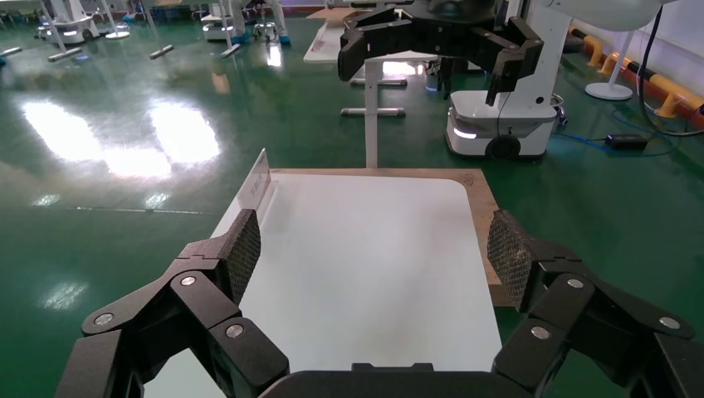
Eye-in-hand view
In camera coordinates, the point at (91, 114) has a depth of 120 inches.
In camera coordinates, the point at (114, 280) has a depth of 67 inches.
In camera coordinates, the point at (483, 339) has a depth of 23 inches.
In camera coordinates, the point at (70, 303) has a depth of 63 inches.
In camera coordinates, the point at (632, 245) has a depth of 68 inches.
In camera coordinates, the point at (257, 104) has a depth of 128 inches.
